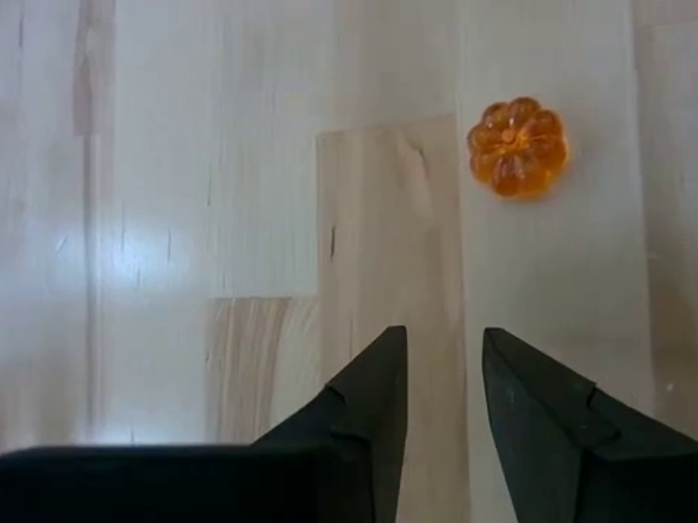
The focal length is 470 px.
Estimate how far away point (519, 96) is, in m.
0.118
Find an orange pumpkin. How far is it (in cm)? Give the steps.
Pixel: (518, 144)
Endpoints: (468, 147), (567, 147)
Span in the image = 567 − 468 = 99 px
Actual span ≈ 2.3 cm
Depth = focal length × actual span / span in the image = 470 × 2.3 / 99 = 10.9 cm
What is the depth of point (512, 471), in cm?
8.6
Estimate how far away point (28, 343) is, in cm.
18.5
